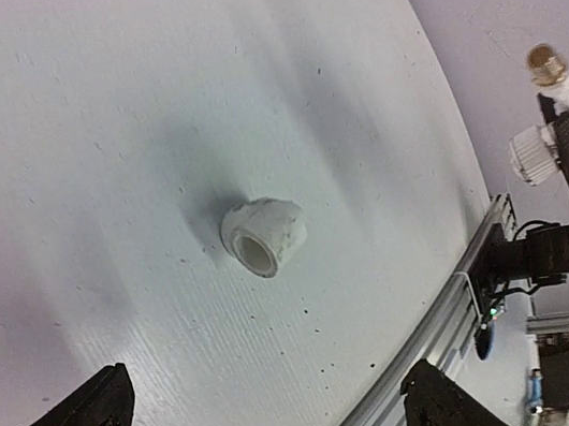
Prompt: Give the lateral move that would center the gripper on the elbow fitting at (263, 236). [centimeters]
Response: Left 0.6 cm

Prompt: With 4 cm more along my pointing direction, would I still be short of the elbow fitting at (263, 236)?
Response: Yes

